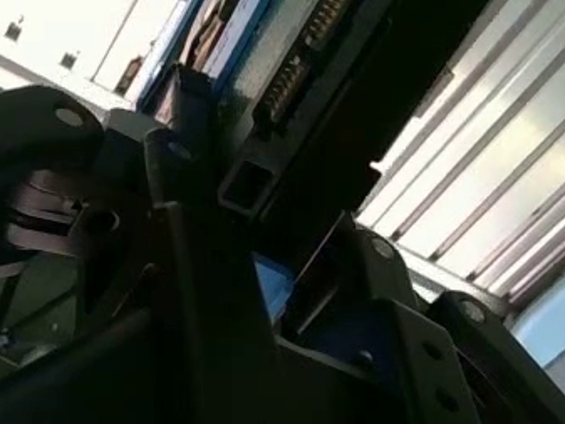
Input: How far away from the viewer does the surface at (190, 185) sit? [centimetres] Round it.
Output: About 11 cm.
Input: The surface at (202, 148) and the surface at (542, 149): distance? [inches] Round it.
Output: About 17 in.
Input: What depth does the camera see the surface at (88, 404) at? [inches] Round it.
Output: About 3 in.
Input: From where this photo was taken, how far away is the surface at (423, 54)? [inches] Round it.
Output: About 4 in.
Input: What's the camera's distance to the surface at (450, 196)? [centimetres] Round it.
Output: About 52 cm.
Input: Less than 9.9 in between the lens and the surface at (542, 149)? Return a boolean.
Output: False
